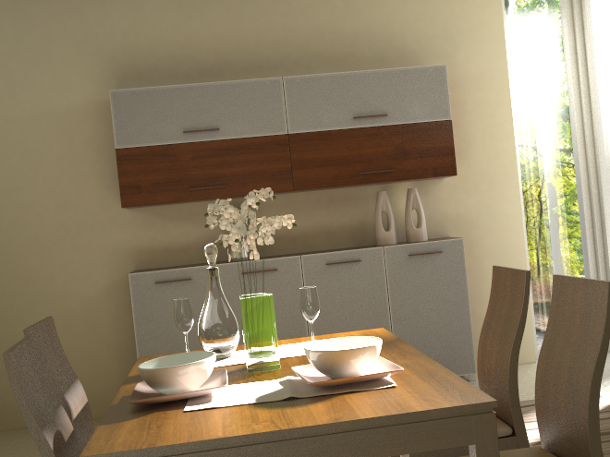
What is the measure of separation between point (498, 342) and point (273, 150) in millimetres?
2913

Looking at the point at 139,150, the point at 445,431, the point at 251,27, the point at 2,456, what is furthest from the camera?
the point at 251,27

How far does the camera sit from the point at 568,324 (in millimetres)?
2496

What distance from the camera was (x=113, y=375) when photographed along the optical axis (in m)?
5.83

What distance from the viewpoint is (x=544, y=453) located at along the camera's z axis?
253cm

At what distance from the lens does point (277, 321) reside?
560cm

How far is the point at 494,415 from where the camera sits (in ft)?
6.57

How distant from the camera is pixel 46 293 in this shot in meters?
5.78

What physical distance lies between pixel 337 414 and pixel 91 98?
432 centimetres

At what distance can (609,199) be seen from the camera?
241 inches

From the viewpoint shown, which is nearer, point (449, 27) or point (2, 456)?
point (2, 456)

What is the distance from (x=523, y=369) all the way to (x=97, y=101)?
3.62 metres

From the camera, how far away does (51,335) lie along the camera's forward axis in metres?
2.91

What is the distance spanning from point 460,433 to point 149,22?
4.56 m

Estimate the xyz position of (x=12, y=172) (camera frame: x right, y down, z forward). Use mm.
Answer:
(-2025, -391, 5746)

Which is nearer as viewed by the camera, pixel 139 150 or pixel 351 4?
pixel 139 150

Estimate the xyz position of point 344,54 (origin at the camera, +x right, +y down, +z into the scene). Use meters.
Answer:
(0.29, -1.27, 5.98)

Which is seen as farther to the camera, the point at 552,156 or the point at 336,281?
the point at 552,156

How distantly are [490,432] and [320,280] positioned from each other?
365 cm

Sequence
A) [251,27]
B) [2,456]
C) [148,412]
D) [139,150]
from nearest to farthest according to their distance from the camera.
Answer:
[148,412] < [2,456] < [139,150] < [251,27]

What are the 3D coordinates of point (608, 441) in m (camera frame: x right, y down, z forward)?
(1.53, 1.07, 4.07)

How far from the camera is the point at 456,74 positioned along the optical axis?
6.07m

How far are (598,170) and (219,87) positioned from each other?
294 cm
